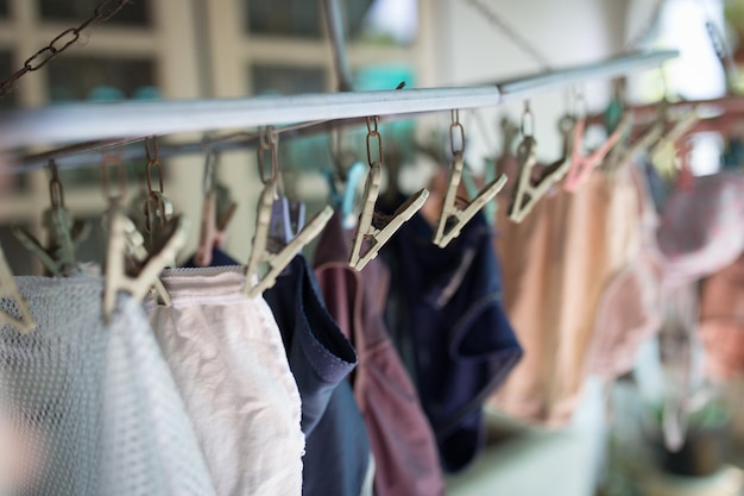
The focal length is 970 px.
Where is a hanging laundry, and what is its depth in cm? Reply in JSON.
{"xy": [449, 330], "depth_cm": 100.5}
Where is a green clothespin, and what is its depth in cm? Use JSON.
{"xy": [56, 232], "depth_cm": 77.7}
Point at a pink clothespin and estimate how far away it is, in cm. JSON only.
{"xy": [593, 157], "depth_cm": 83.8}
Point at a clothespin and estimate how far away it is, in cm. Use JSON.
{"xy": [265, 226], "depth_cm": 62.1}
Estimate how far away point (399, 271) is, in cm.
103.1
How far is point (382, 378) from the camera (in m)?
0.85
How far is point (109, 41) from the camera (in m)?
1.42
